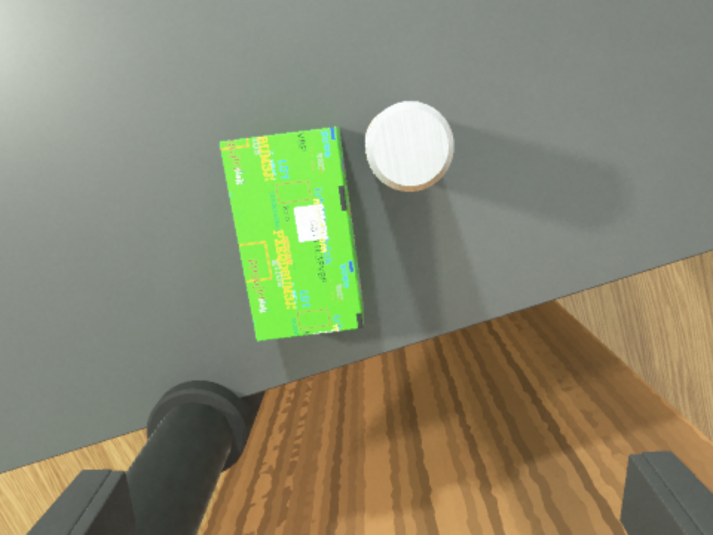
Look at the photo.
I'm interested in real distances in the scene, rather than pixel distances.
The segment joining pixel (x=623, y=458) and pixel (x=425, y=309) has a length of 0.45 meters.
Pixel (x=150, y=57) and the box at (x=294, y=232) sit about 0.18 meters from each other.
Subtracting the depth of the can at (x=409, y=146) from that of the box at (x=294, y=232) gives 0.09 meters.
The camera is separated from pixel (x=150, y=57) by 0.44 meters.
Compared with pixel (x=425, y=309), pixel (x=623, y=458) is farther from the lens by 0.25 meters.
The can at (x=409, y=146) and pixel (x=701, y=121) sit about 0.29 meters from each other.
